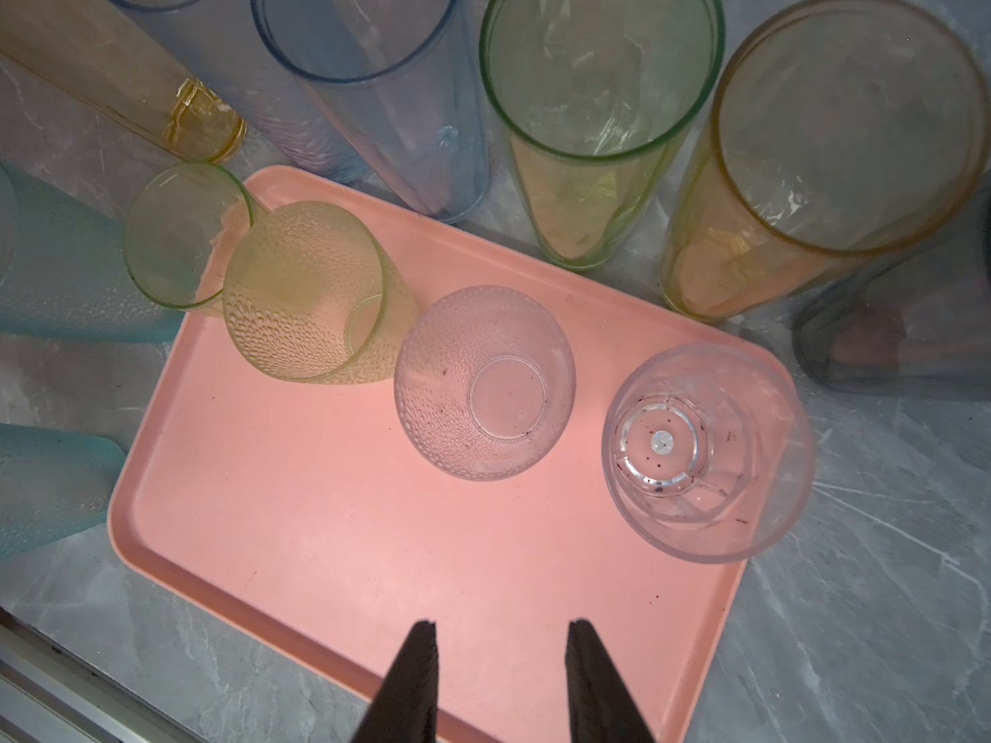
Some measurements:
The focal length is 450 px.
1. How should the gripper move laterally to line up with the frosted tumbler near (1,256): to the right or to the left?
left
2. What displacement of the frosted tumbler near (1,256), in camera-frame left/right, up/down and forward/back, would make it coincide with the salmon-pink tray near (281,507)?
right by 0.079 m; down by 0.128 m; forward by 0.094 m
